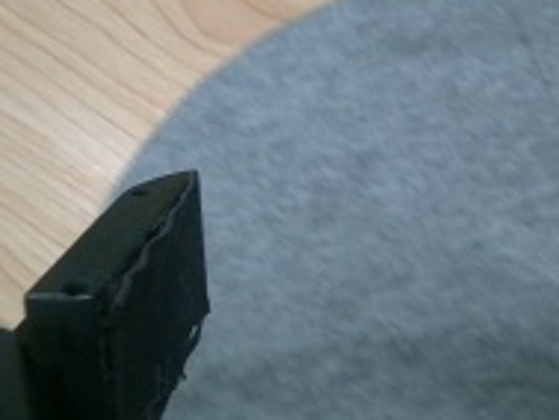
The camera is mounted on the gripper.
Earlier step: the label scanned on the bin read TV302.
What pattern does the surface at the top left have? It has a light wood grain with thin, curving lines.
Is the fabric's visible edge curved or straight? Curved
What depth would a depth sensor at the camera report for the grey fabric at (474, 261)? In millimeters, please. roughly 135 millimetres
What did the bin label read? It read TV302.
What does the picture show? A black gripper finger is seen over a grey cloth with a rounded edge, lying on a pale wood-grain surface.
